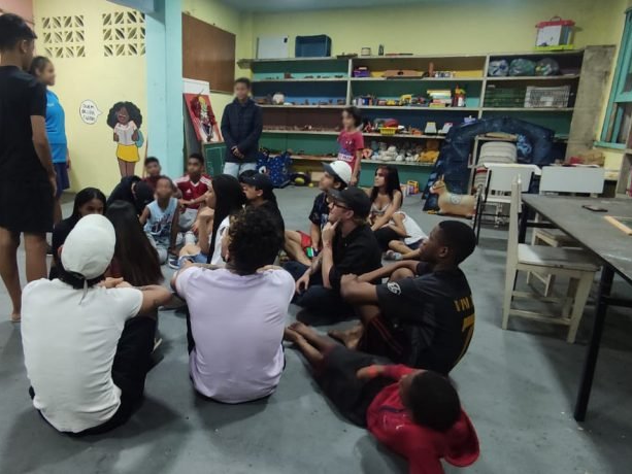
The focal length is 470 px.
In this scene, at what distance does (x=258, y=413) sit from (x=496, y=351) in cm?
134

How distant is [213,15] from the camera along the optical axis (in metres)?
6.67

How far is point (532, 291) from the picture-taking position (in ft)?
11.3

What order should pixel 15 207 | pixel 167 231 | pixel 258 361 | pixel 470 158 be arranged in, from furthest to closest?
pixel 470 158, pixel 167 231, pixel 15 207, pixel 258 361

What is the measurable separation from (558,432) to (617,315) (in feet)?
5.09

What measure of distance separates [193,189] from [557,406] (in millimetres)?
3122

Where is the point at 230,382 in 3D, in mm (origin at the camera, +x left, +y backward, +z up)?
(337, -1770, -563)

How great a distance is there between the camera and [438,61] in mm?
7343

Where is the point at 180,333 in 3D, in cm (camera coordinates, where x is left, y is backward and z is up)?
(74, -244, -52)

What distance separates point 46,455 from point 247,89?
414 cm

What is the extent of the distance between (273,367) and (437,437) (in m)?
0.68

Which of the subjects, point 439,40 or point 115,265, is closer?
point 115,265

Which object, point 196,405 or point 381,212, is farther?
point 381,212

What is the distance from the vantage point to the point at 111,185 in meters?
6.15

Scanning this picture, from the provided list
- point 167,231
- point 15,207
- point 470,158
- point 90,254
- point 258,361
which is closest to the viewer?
point 90,254

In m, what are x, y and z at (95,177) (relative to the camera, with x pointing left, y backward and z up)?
(3.10, -6.15, 0.83)

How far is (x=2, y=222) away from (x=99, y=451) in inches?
52.7

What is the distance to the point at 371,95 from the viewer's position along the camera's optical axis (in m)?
7.67

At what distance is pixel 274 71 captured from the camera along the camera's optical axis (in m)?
7.91

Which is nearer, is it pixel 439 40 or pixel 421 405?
pixel 421 405

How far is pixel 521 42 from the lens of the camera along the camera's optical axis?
7.04 m

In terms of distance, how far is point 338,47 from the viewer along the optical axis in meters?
7.60

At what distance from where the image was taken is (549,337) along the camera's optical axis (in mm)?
2757
